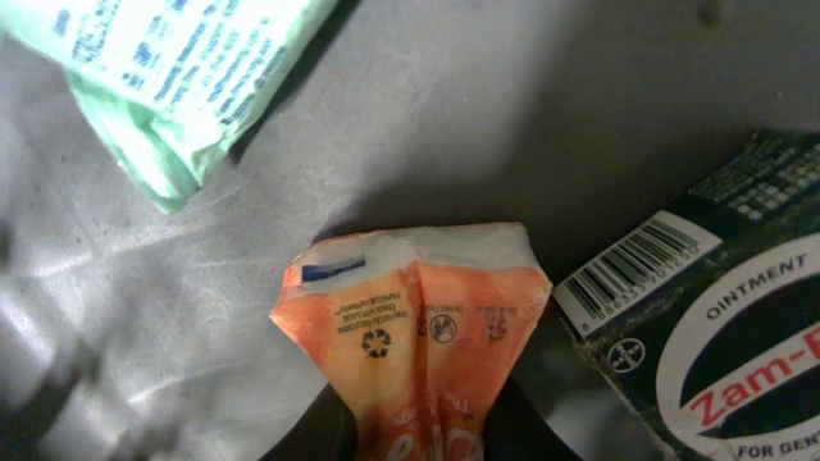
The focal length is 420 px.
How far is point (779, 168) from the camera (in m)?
0.075
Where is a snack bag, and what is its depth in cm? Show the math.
Position in the image: (411, 305)
Edges: (301, 347), (525, 340)
Span in the image = √((525 - 301)² + (347 - 340)²) = 224 px
Real span ≈ 3.8 cm
Depth = focal length × real span / span in the image = 420 × 3.8 / 224 = 7.1 cm
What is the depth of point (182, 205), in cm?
8.3
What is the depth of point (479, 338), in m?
0.070
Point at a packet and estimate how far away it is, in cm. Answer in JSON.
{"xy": [177, 64], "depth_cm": 6.4}
